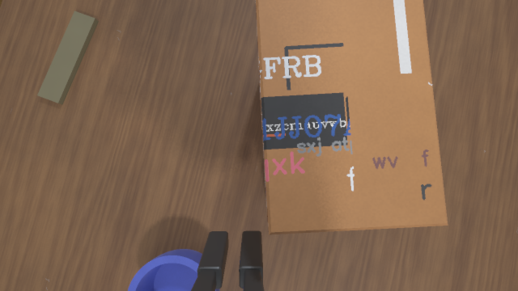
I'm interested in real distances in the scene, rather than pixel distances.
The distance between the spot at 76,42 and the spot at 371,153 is 22 cm.
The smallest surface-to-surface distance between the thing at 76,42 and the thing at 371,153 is 13 cm.
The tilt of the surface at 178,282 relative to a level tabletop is 0 degrees.
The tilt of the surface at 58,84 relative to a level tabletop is 0 degrees.
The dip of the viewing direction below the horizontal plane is 85 degrees.
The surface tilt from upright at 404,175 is 90 degrees.
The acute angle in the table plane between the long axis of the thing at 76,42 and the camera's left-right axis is 70 degrees.
